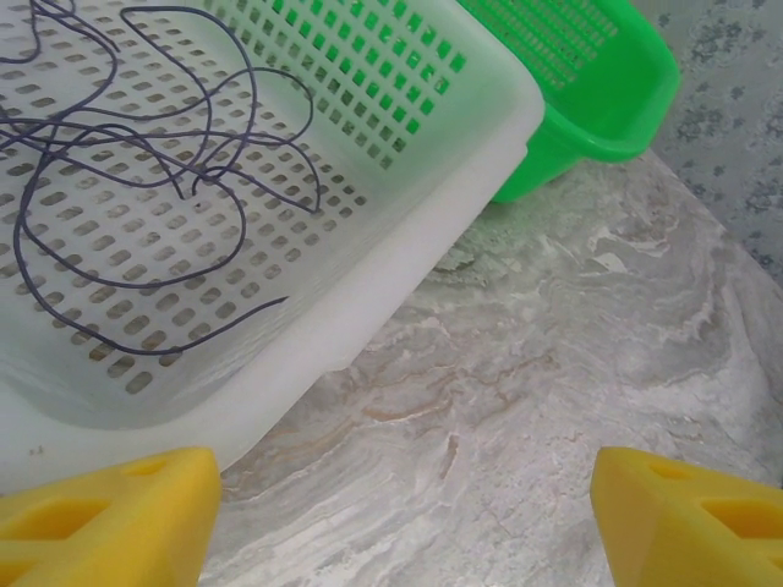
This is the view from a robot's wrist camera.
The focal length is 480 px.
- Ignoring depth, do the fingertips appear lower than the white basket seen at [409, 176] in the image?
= yes
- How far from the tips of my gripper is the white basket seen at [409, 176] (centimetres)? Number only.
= 22.2
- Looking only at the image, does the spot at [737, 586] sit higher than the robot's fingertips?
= no
